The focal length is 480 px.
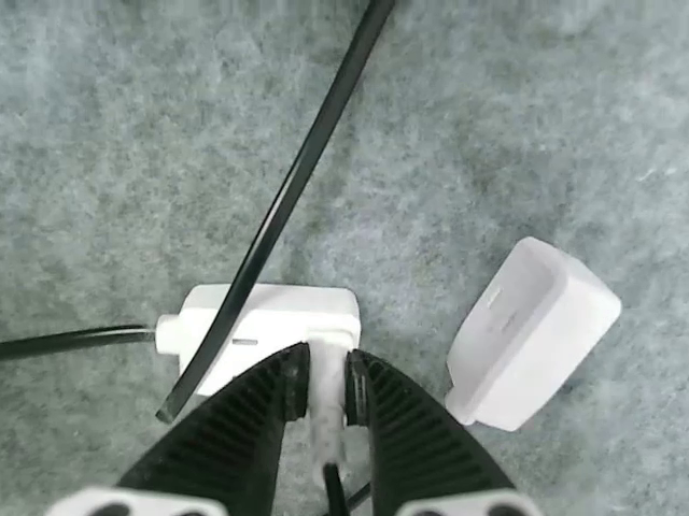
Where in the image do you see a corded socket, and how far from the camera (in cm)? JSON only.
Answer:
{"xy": [269, 319], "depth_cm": 12.8}

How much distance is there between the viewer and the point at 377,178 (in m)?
0.13

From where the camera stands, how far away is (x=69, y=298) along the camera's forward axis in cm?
14.1

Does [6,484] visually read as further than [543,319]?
Yes

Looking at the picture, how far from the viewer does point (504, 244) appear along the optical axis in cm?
14.1

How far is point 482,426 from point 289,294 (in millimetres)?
89

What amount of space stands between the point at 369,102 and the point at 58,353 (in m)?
0.12

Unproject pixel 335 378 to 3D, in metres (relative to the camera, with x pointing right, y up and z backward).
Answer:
(-0.005, -0.030, -0.121)

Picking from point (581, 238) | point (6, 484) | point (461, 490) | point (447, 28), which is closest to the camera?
point (461, 490)

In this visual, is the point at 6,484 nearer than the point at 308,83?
No

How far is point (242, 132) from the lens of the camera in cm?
12.4

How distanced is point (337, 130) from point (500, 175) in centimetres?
4.6

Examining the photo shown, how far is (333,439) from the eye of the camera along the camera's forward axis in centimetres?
11.0

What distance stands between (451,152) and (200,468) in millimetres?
94

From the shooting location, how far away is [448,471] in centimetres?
8.0

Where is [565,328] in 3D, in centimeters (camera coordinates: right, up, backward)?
(5.2, -1.7, -12.0)

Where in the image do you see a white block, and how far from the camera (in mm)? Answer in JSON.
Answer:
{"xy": [534, 334], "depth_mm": 121}

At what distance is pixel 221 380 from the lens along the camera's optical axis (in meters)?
0.13

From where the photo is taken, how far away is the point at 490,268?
0.14 meters
